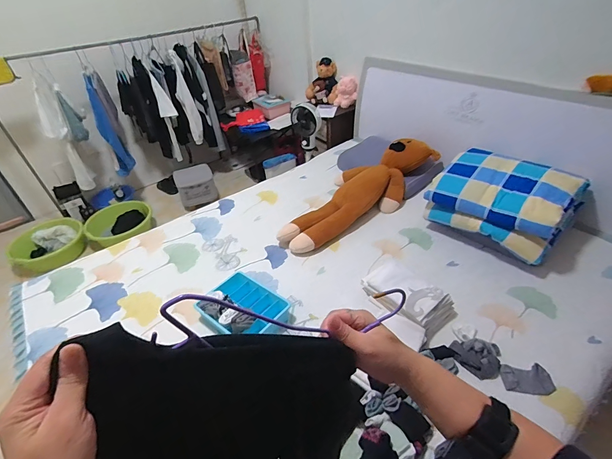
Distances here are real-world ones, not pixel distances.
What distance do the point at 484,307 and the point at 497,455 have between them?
1010 millimetres

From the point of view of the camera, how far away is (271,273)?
1464 millimetres

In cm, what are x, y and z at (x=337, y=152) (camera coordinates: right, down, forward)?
(20.6, -50.6, 217.4)

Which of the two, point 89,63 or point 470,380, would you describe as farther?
point 89,63

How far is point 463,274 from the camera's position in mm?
1344

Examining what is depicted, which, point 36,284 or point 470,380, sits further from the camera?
point 36,284

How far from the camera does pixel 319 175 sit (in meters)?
2.060

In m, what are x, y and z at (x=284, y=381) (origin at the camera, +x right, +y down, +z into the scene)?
(-0.058, 0.402, 0.877)

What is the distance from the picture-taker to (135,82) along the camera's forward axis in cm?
235.6

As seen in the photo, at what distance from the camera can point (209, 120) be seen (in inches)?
102.89

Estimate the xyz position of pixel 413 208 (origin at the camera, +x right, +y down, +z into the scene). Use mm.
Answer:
(552, -107, 1695)

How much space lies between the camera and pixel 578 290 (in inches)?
48.32

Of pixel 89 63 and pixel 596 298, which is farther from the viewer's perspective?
pixel 89 63

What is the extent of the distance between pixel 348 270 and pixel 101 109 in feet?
6.291

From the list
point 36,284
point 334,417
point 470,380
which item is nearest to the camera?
point 334,417

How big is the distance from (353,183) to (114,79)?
1901mm

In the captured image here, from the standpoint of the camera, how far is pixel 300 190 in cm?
204.7

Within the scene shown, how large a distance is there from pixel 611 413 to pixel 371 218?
53.00 inches

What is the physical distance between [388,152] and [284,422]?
4.630 feet

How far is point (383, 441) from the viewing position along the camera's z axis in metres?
0.872

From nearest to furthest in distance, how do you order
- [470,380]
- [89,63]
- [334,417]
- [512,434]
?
[512,434]
[334,417]
[470,380]
[89,63]

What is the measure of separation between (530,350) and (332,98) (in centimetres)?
190.4

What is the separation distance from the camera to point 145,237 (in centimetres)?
165.9
